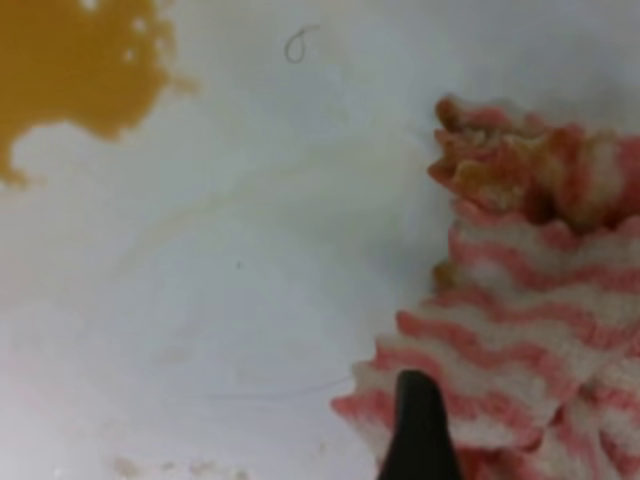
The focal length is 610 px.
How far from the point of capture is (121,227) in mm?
170

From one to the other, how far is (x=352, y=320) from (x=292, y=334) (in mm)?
18

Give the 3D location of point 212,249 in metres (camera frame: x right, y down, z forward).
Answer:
(-0.027, -0.002, 0.171)

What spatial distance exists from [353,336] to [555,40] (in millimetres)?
95

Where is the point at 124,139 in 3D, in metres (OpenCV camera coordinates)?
(-0.050, -0.032, 0.165)

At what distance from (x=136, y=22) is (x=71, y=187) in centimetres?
4.7

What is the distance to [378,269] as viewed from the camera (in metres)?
0.17

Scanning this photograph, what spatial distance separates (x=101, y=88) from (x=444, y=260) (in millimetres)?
104

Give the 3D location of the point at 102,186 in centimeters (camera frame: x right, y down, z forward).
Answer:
(-5.7, -2.0, 16.8)

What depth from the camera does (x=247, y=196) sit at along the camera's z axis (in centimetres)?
16.8

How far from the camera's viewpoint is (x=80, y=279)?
17.3cm

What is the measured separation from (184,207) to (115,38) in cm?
4.7

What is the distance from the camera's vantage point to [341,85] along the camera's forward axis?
0.529 feet

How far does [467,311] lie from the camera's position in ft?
0.51

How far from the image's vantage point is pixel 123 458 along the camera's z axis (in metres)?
0.18

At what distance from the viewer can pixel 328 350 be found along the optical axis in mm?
177

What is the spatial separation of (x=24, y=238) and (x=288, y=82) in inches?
3.35

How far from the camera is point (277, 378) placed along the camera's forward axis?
0.18 meters
